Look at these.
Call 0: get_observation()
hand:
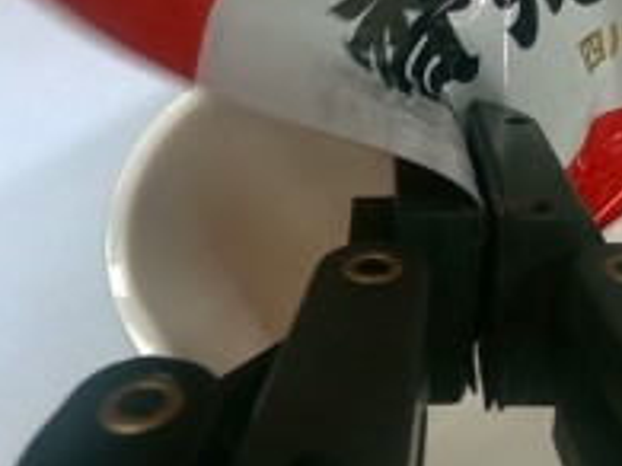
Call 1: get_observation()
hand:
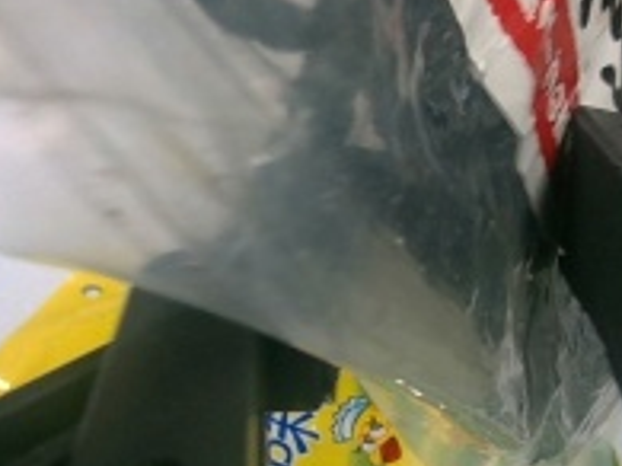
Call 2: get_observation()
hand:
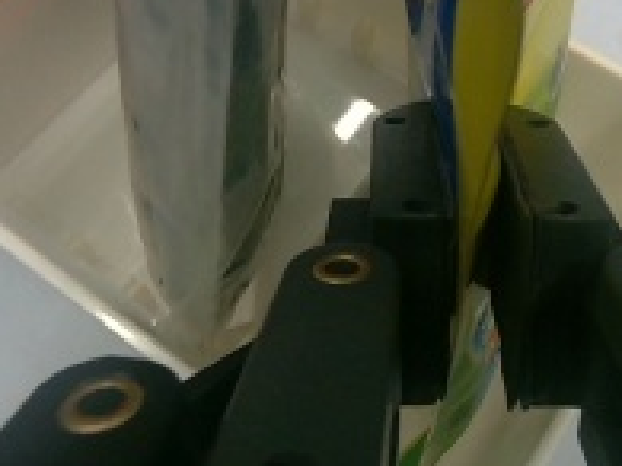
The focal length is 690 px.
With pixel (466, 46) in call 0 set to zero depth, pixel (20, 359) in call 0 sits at 119 mm.
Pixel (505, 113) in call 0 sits 90 mm from the camera.
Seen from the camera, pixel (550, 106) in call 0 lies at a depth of 91 mm.
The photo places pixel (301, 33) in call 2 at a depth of 268 mm.
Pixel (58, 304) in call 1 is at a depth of 243 mm.
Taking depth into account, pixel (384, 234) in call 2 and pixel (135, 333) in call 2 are 68 mm apart.
